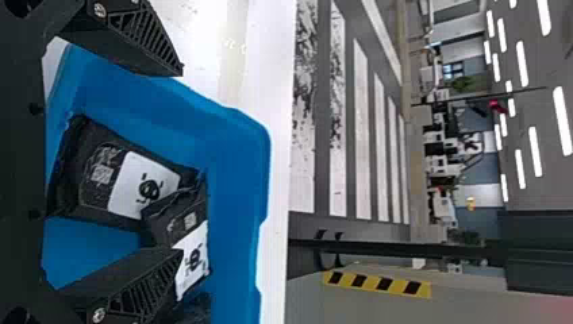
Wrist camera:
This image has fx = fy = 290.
Query: If I'm looking through this camera, how far away is the spot at pixel [339, 157]?
Result: 2.94 meters
Query: What's the distance to the spot at pixel [527, 232] from the camera position?
Result: 1.22 meters
Query: So how far away from us is the spot at pixel [442, 192] in this picture?
Result: 6.83 meters
Query: Report the depth value at the spot at pixel [77, 137].
Result: 0.24 meters
Query: Is the spot at pixel [173, 182] further back in the scene than the spot at pixel [172, 16]?
Result: no
Query: Is the spot at pixel [346, 276] at less than 1 meter from the camera?
Result: no
